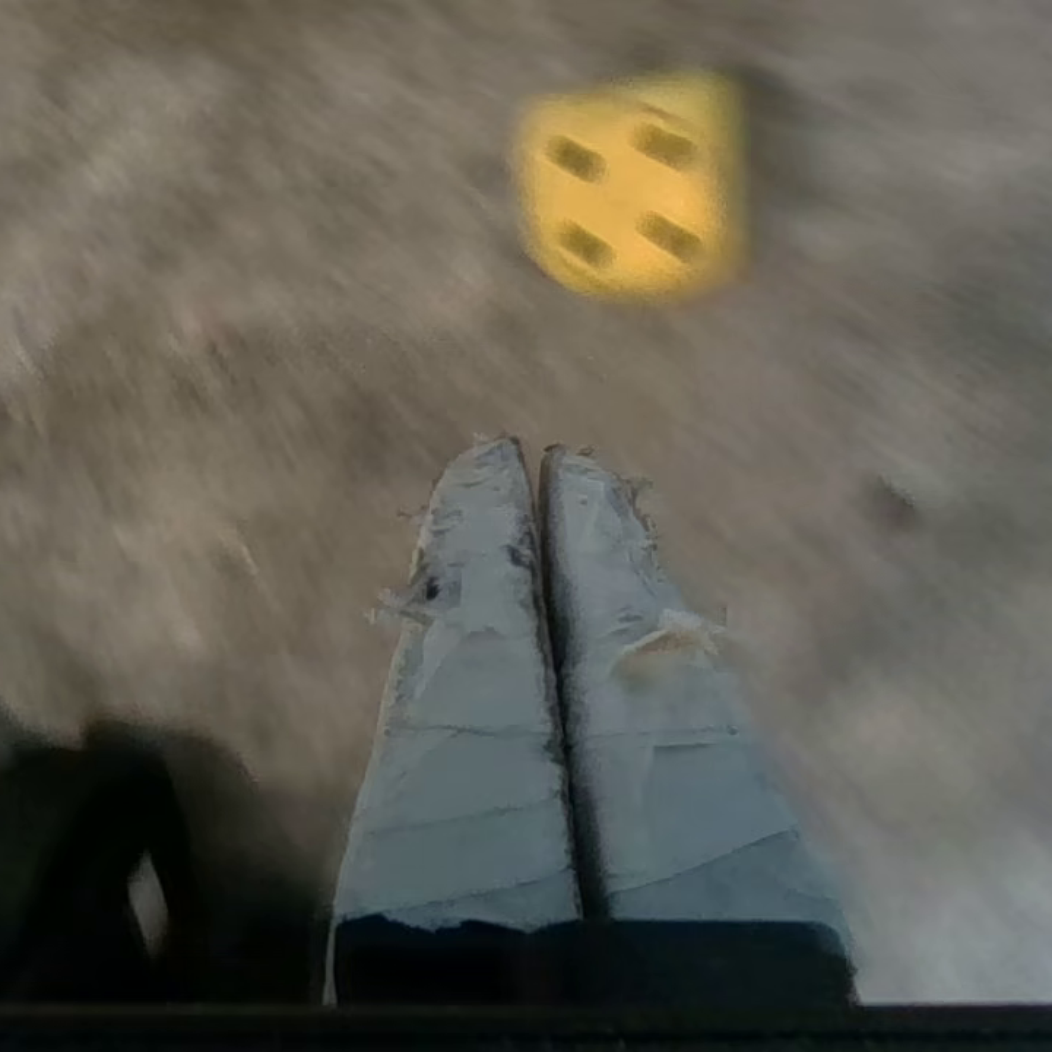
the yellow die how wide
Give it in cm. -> 5.6
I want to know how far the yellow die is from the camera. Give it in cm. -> 23.5
